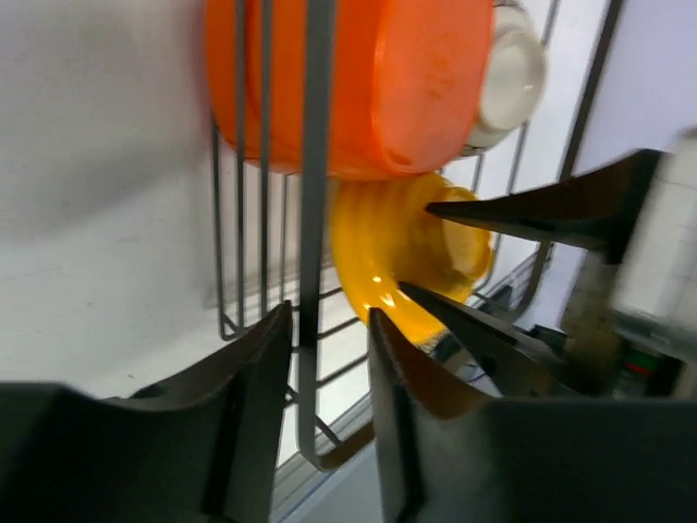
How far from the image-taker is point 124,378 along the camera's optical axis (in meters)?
0.222

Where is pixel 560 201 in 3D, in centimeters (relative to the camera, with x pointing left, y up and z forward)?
(-7.7, 2.3, 15.3)

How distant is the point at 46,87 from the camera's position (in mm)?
156

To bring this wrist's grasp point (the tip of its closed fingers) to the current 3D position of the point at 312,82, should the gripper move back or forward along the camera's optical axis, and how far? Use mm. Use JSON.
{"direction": "back", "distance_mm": 41}

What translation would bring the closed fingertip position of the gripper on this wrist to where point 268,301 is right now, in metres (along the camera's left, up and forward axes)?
(0.046, -0.007, 0.133)

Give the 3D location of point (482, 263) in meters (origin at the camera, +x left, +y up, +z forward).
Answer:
(-0.078, 0.001, 0.246)

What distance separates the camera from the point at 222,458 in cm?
7.0

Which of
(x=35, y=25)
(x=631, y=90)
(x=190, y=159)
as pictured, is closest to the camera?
(x=35, y=25)

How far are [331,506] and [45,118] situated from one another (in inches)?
17.56

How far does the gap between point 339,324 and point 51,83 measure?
9.85 inches

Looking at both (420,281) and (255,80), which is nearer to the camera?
(255,80)

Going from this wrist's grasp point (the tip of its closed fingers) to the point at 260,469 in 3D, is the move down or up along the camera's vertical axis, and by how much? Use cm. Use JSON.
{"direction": "down", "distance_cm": 3.1}

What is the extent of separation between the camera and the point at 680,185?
73mm

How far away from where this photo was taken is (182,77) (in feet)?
0.625

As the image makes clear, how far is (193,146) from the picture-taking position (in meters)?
0.206

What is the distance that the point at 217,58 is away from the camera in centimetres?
16.7

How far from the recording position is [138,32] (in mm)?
172

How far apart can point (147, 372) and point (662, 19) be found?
0.733m

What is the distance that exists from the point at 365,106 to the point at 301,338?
0.266 feet

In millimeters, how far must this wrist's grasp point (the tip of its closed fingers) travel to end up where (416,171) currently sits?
71

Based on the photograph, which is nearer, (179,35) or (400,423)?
(400,423)

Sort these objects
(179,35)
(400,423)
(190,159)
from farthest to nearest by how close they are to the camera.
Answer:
(190,159) > (179,35) > (400,423)

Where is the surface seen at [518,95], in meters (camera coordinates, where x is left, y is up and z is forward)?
(-0.099, 0.097, 0.242)

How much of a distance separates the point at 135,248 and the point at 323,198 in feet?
0.414

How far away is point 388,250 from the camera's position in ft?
0.714

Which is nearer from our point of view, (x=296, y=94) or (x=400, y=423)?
(x=400, y=423)

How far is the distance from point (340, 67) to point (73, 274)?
144 mm
